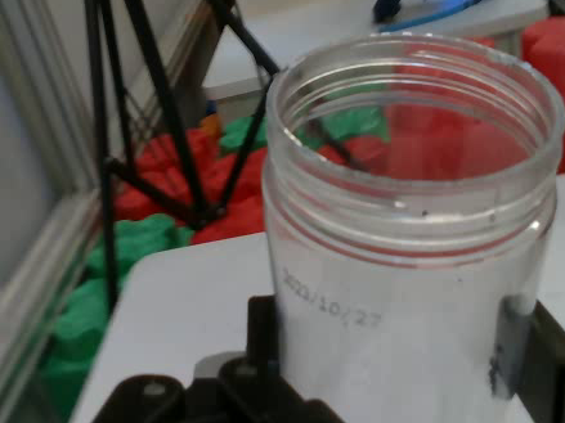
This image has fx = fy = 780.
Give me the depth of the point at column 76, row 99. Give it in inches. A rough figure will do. 45 inches, roughly.
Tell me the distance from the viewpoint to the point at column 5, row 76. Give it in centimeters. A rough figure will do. Its depth is about 109 centimeters.
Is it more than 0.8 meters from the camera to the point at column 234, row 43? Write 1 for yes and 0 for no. 1
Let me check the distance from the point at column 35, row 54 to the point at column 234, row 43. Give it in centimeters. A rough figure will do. That's roughly 56 centimeters.
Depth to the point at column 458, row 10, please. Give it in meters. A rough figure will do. Approximately 1.38 meters.
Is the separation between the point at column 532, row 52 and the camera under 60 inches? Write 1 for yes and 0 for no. 1
